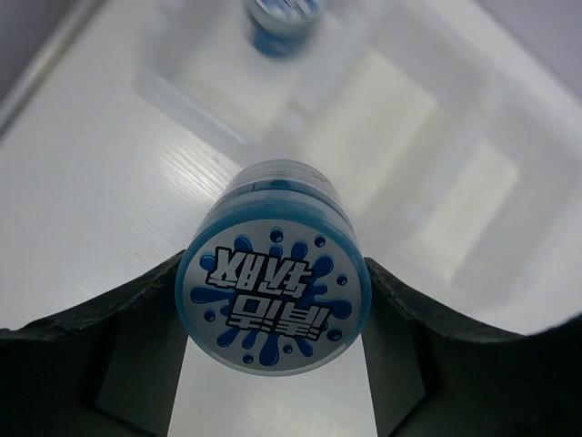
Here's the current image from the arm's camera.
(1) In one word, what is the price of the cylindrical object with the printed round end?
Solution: Unknown
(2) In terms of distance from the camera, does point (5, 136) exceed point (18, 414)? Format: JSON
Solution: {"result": true}
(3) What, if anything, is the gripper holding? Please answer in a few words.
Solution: A cylindrical object with a blue-splash design
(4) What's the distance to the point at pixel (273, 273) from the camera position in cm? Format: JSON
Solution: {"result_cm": 10.3}
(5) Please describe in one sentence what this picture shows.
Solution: A black two-fingered gripper holds a cylindrical object with a blue and white printed round end above a white surface, with a white compartmented tray in the blurry background.
